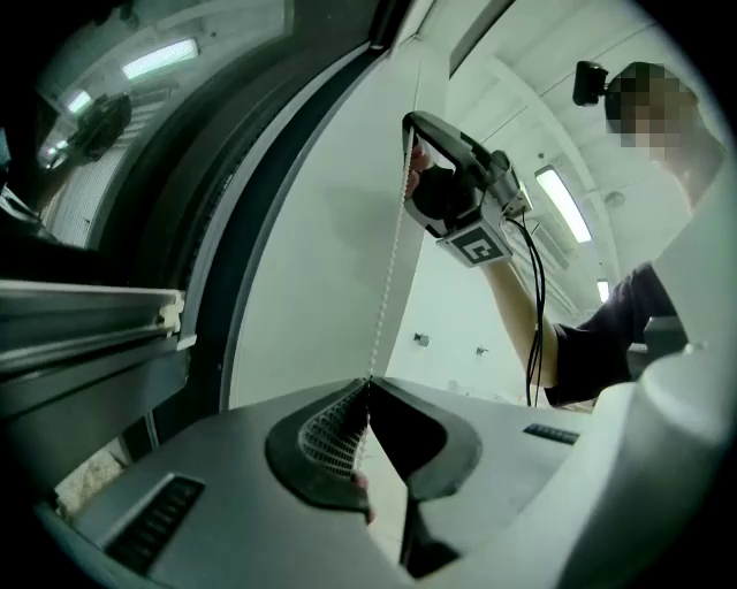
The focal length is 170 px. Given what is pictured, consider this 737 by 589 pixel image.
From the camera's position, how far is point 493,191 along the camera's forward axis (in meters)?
0.15

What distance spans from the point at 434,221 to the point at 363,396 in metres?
0.18

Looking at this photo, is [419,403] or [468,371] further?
[468,371]

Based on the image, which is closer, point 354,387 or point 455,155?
point 354,387

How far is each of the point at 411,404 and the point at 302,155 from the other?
33.6cm

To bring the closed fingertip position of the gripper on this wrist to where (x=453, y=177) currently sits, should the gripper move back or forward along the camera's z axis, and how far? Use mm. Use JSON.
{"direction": "forward", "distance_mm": 58}

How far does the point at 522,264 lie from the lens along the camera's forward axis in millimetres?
2369

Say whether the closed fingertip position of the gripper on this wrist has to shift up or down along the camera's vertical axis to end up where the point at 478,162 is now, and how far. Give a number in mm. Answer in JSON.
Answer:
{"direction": "up", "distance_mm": 201}

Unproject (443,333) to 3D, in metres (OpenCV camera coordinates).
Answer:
(1.067, 0.557, 2.315)

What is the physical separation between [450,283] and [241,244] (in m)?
2.56

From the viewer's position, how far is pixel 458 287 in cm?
240.3

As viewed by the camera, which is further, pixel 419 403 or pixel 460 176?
pixel 460 176

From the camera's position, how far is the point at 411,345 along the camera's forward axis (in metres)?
2.19

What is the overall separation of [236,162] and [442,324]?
254.3 cm

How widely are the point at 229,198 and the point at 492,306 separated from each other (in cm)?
332.7

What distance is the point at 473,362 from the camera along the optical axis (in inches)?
97.39

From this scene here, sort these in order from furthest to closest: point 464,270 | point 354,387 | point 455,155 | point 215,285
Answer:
point 464,270 > point 215,285 > point 455,155 > point 354,387

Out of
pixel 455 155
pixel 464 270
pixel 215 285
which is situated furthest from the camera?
pixel 464 270

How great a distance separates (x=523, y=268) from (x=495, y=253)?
3511mm

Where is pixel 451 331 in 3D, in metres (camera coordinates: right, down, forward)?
(1.211, 0.555, 2.352)

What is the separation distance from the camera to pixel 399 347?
2.15 meters

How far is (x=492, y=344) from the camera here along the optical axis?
2587 mm

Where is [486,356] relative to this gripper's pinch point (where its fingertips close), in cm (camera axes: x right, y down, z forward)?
(200.7, 101.4, 243.6)

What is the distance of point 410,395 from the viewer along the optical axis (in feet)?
0.26

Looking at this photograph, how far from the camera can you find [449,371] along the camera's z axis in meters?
2.35

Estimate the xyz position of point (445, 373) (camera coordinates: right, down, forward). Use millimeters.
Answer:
(1135, 1183, 2326)

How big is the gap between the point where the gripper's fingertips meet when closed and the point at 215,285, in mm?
240
